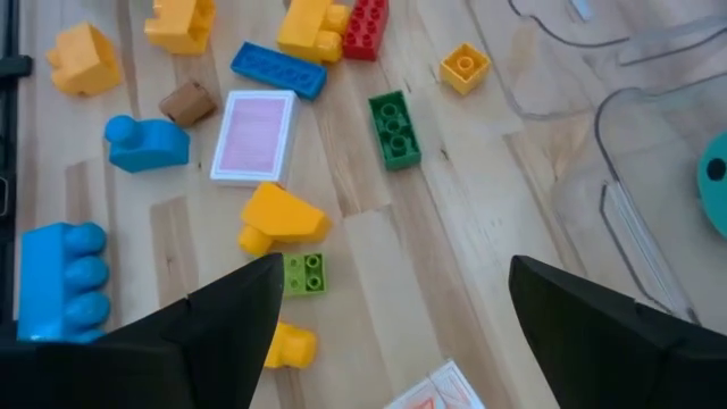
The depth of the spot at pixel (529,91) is 33.4 centimeters.
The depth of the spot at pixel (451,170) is 32.2 centimeters.
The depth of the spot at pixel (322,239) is 31.3 centimeters.
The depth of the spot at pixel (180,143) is 35.0 centimeters.
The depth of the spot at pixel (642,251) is 28.1 centimeters.
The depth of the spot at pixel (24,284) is 31.0 centimeters.
